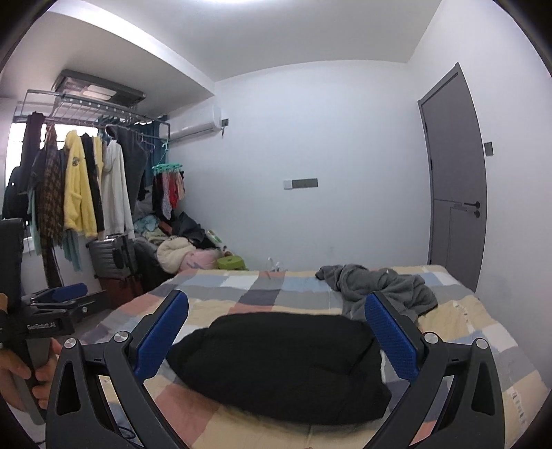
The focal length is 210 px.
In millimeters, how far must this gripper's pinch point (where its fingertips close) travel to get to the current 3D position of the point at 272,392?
338

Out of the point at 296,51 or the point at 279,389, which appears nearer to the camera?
the point at 279,389

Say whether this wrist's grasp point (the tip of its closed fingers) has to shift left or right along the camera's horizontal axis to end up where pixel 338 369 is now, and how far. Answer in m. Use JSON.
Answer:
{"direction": "right", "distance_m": 0.133}

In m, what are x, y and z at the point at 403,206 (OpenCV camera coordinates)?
(1.265, -0.239, 1.793)

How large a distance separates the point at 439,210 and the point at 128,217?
262.0 centimetres

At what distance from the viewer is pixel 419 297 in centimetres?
67.0

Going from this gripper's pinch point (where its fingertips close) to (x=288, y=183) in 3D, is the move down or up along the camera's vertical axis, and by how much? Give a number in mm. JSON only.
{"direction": "up", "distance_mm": 500}

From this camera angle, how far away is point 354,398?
0.938ft

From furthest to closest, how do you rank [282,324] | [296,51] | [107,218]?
[296,51] → [107,218] → [282,324]

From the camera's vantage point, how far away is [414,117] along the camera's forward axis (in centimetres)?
154.8

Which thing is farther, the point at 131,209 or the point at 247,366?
the point at 131,209

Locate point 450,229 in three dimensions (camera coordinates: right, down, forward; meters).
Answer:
(1.523, -0.011, 1.376)

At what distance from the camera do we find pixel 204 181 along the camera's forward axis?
86.51 inches

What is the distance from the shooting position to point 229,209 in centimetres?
220.4

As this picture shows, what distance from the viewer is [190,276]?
1280 mm

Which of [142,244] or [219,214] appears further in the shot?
[219,214]

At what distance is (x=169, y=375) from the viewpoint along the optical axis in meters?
0.47

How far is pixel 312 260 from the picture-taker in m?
2.12

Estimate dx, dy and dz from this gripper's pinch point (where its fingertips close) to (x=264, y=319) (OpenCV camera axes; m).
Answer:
(-0.027, 0.190, 0.380)

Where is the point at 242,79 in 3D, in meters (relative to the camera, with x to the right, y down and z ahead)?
(-0.352, -1.667, 1.886)

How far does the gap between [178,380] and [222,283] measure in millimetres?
714

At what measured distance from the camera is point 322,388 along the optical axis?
315 millimetres

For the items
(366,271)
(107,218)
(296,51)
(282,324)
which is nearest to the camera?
(282,324)

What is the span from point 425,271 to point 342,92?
1761 millimetres

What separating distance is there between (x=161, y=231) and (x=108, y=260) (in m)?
0.67

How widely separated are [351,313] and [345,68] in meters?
2.21

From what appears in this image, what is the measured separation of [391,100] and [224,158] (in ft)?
6.05
